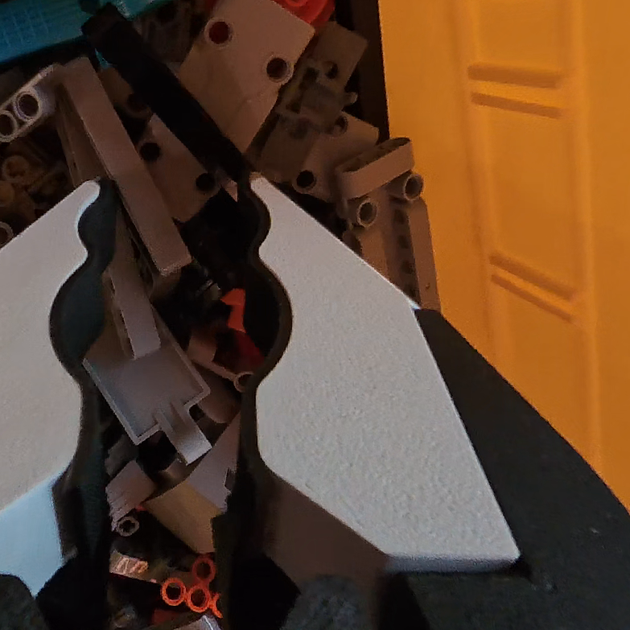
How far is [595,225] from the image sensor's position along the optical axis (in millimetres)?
140

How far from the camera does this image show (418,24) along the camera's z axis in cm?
15.1

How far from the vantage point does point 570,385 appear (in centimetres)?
16.9

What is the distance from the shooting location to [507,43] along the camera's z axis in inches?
5.26

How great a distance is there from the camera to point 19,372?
79mm
